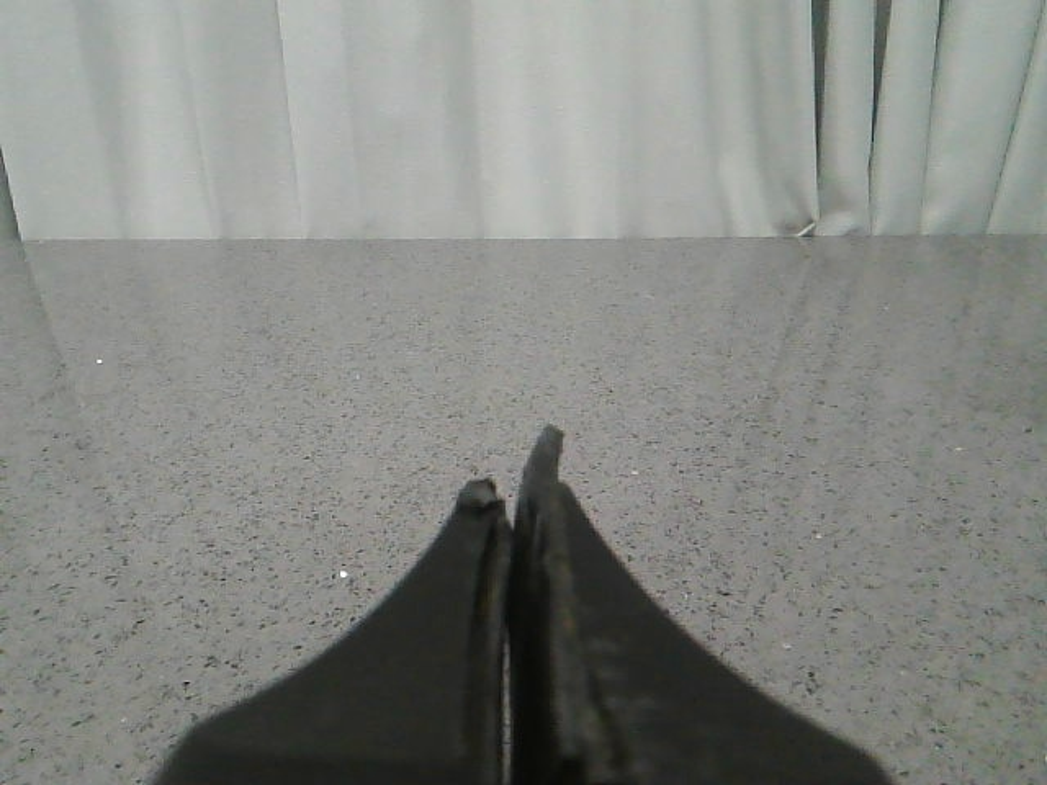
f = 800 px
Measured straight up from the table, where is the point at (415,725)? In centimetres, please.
Approximately 19.7 centimeters
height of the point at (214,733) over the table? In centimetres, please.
Approximately 19.9 centimeters
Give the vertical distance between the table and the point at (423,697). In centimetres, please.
Approximately 19.5 centimeters
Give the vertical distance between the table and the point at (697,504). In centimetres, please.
Approximately 0.0 centimeters
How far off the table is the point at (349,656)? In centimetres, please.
Approximately 19.3 centimeters
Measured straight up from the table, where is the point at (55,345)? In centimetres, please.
Approximately 0.0 centimeters
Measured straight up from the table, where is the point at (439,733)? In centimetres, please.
Approximately 19.8 centimeters
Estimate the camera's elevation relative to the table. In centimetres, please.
Approximately 24.8 centimeters
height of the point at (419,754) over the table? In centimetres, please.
Approximately 19.9 centimeters
